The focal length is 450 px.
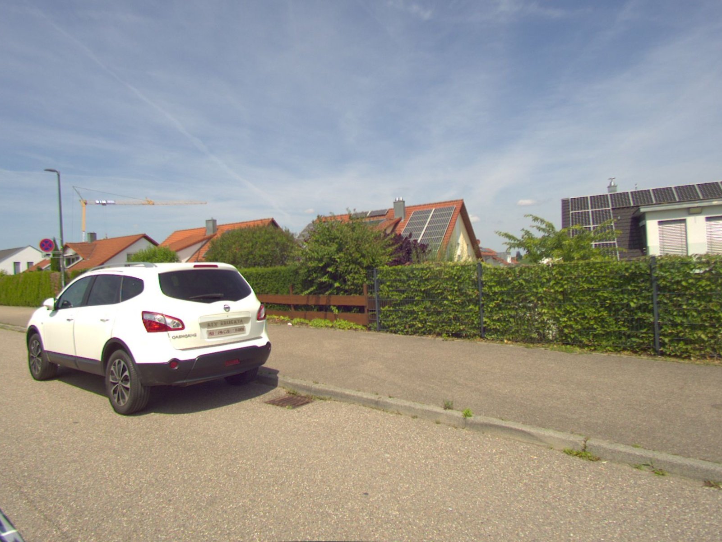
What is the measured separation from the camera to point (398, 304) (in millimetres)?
9358

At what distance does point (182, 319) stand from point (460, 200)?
28.8 metres

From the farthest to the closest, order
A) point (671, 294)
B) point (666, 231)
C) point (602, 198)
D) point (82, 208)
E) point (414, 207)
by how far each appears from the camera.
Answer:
point (82, 208)
point (414, 207)
point (602, 198)
point (666, 231)
point (671, 294)

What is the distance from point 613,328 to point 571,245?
7.31 metres

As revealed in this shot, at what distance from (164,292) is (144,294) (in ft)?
0.72

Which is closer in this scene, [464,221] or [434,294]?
[434,294]

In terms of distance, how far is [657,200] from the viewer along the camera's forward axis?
25277 millimetres

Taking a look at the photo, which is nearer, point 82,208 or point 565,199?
point 565,199

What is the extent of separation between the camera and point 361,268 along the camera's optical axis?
993cm

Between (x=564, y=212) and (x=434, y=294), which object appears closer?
(x=434, y=294)

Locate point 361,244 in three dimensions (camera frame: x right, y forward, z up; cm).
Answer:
(-1, 997, 56)

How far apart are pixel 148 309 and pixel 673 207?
23.8 meters

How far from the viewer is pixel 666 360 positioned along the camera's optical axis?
20.5 feet

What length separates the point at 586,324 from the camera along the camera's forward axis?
23.6 feet

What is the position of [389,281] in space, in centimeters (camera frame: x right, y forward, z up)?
(56, 925, -20)

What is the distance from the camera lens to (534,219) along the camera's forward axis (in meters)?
14.7

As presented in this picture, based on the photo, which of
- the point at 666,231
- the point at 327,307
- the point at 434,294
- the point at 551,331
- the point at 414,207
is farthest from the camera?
the point at 414,207

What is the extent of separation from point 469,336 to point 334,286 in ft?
11.0

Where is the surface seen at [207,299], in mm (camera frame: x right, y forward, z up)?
(-1668, 4795, -305)

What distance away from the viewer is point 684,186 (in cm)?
2580

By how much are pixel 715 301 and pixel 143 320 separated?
7097 mm

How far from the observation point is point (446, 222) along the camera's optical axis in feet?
96.2

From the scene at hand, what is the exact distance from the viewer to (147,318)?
4609mm
